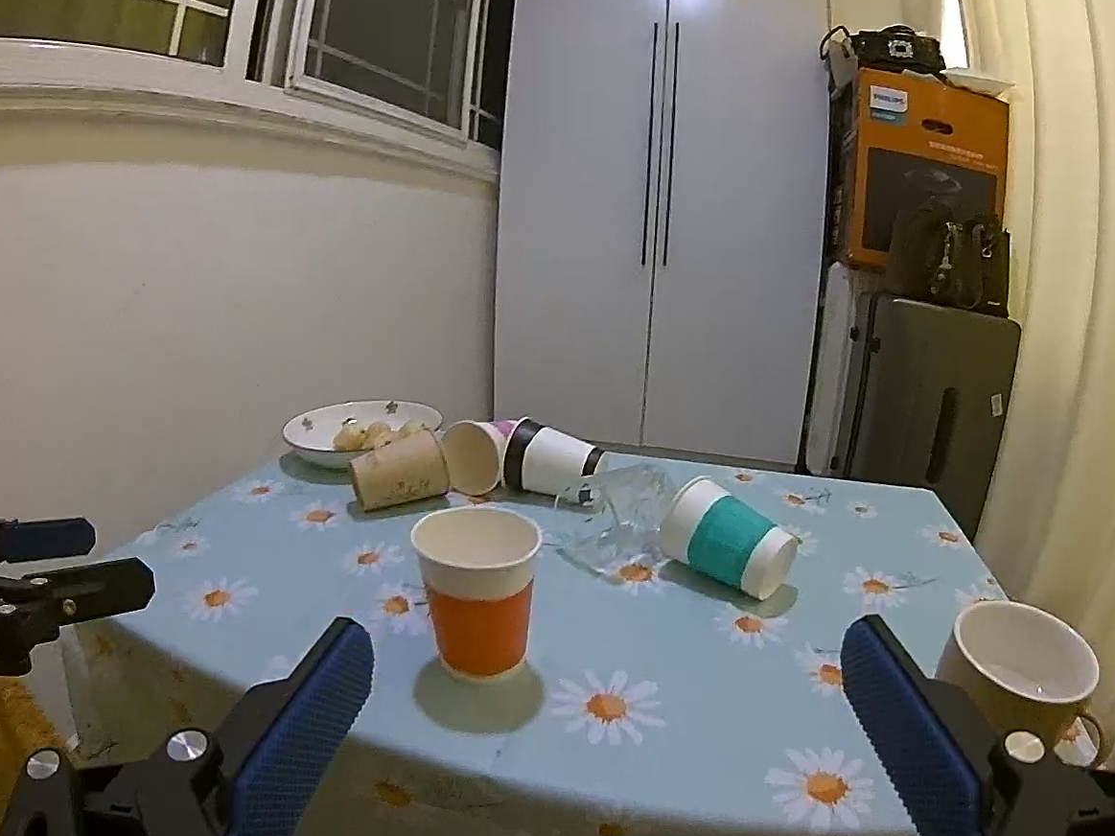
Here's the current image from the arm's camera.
approx. length of the teal-banded cup near (713, 534) (mm): 103
width (the brown paper cup near (409, 469)) (mm): 57
d(the teal-banded cup near (713, 534), the tan mug near (1033, 676)) (mm): 254
